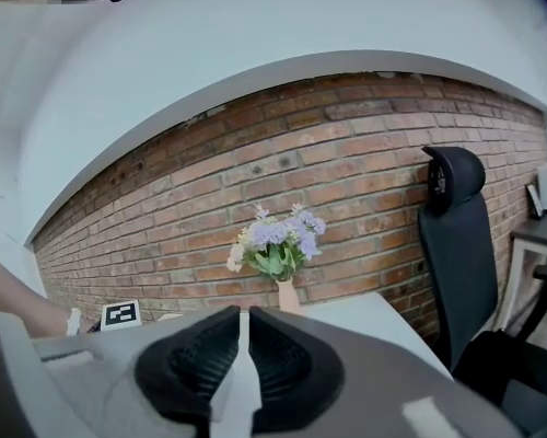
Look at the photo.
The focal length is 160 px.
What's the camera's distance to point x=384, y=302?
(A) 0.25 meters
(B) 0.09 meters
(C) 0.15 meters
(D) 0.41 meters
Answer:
D
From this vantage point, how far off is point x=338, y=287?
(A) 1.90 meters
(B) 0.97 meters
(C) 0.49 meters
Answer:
C
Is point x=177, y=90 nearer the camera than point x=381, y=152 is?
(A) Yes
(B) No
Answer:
A
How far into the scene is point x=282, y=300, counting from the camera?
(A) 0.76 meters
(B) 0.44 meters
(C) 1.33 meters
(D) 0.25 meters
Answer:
B
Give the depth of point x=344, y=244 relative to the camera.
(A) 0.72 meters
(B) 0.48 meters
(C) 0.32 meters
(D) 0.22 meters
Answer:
B
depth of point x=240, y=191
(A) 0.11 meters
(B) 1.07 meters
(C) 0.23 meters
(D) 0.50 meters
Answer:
D
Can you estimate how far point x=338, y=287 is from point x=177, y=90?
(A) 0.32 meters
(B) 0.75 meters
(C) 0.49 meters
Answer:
B
